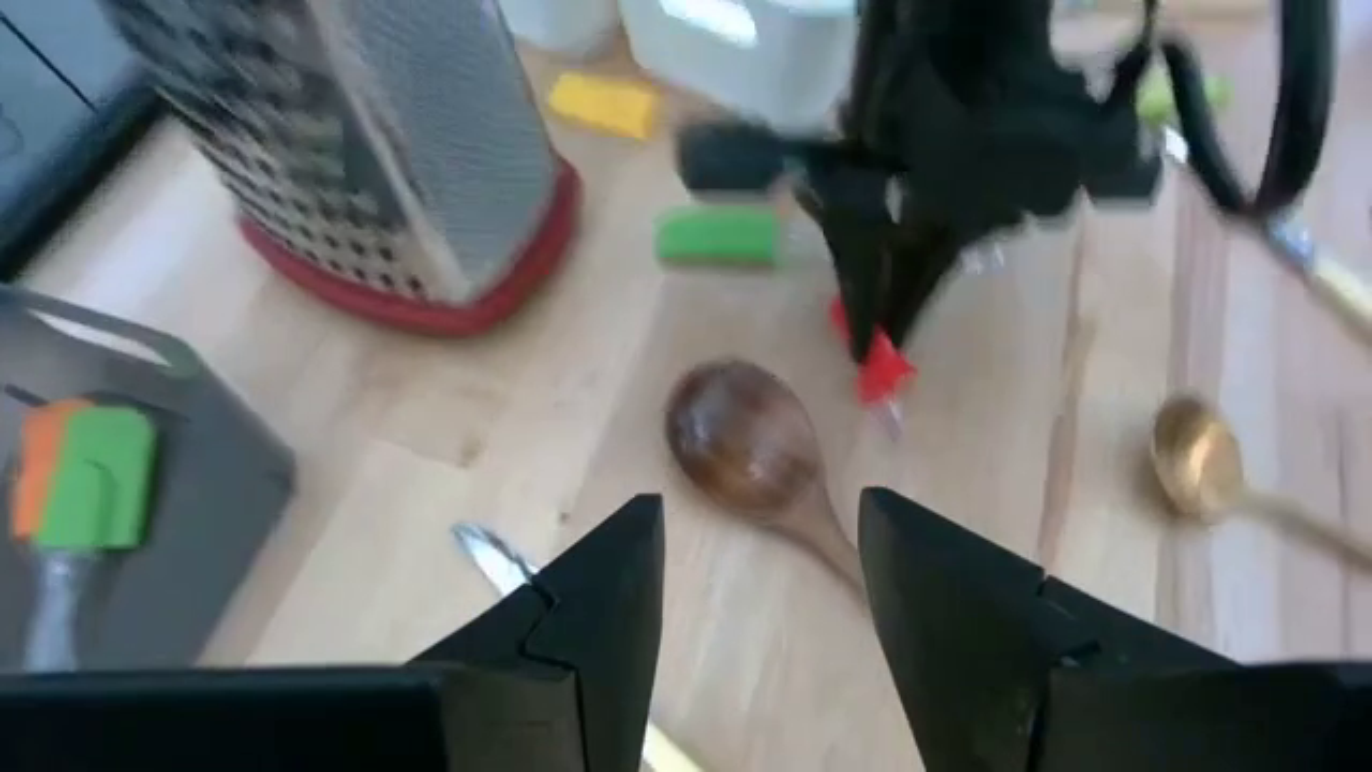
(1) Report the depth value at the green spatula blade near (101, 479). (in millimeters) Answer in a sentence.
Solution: In this image, the depth of the green spatula blade near (101, 479) is roughly 279 mm.
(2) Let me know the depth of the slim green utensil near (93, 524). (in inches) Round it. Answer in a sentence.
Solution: From where the picture was taken, the slim green utensil near (93, 524) is about 11 in away.
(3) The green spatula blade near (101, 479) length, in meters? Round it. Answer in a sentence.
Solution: The longest measurement of the green spatula blade near (101, 479) is around 0.06 m.
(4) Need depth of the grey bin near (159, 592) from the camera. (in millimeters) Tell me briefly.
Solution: The depth of the grey bin near (159, 592) is 270 mm.
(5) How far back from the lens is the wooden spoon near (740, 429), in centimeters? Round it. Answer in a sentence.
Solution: The wooden spoon near (740, 429) is at a depth of 28 cm.
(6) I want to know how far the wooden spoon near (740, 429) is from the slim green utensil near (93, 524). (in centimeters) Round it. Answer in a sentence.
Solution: As the crow flies, the wooden spoon near (740, 429) to the slim green utensil near (93, 524) is 26 cm.
